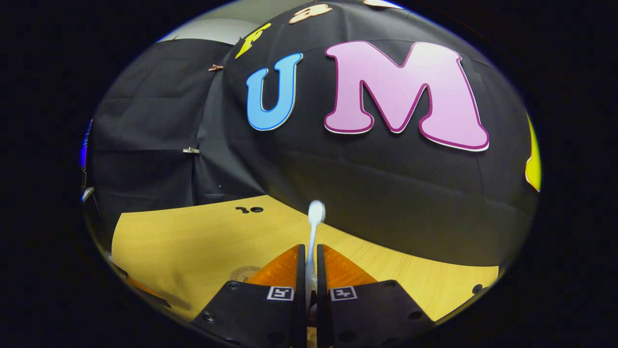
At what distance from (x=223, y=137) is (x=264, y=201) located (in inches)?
20.28

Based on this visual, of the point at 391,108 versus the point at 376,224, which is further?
the point at 376,224

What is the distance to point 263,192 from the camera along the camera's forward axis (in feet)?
2.370

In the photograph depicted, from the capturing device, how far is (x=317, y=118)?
36.4 cm

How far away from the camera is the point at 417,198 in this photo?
0.247m

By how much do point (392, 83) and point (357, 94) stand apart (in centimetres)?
8.6

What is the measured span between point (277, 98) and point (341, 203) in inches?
16.70

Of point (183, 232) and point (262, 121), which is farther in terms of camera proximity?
point (262, 121)

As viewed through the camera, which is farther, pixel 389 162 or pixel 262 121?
pixel 262 121

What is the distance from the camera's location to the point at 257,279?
7.3 cm

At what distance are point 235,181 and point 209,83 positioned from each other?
0.809 meters

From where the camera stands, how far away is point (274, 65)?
40.6 centimetres

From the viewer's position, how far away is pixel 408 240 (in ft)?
0.905

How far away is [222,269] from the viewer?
0.772 ft

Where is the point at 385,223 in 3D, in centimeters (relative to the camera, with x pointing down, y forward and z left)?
(11.9, 31.4, -17.5)

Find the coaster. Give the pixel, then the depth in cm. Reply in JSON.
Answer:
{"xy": [243, 273], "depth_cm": 23.8}

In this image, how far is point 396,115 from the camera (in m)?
0.237

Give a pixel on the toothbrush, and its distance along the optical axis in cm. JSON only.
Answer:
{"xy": [315, 217], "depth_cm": 15.3}

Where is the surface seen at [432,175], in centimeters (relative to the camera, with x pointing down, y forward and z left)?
(-0.5, 21.8, -22.5)
